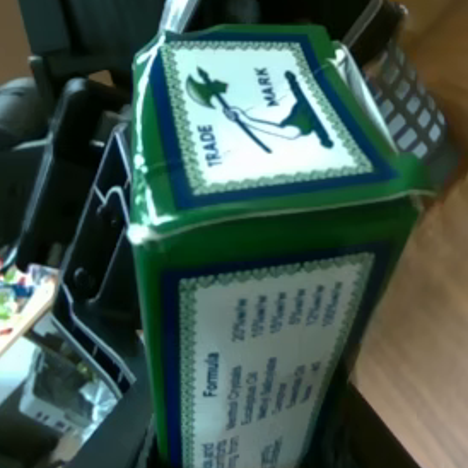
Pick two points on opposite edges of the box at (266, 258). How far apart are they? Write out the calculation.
Actual span ≈ 2.5 cm
Endpoints: (135, 258), (397, 258)
Apparent span = 397 - 135 = 262 px
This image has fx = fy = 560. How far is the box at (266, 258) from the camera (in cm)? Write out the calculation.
Depth = focal length × actual span / apparent span = 560 × 2.5 / 262 = 5.3 cm
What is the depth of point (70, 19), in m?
0.22
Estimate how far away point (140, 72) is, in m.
0.06
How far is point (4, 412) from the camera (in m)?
2.40
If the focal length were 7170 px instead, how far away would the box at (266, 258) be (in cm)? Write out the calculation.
Depth = focal length × actual span / apparent span = 7170 × 2.5 / 262 = 68.4 cm
